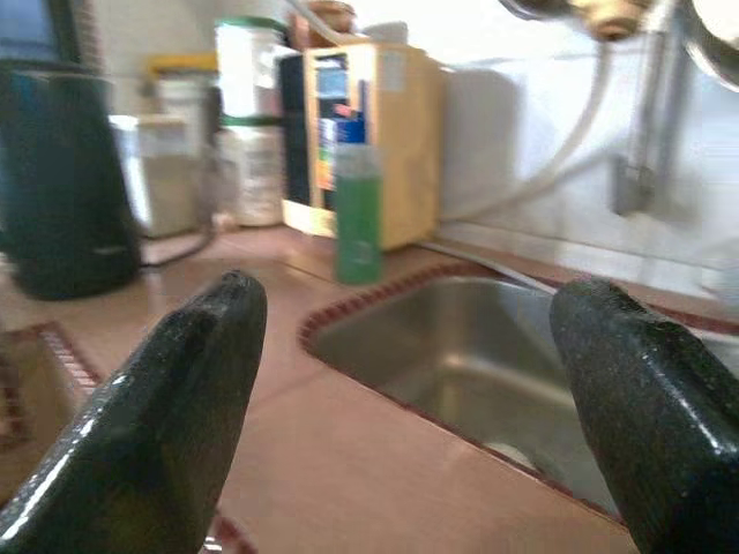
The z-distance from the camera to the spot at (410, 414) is 337 millimeters.
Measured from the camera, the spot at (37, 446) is 490 millimeters away.
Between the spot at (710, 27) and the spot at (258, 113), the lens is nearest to the spot at (710, 27).
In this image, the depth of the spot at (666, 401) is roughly 64 millimeters.
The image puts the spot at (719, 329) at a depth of 470 millimeters.
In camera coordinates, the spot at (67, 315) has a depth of 509 millimeters.
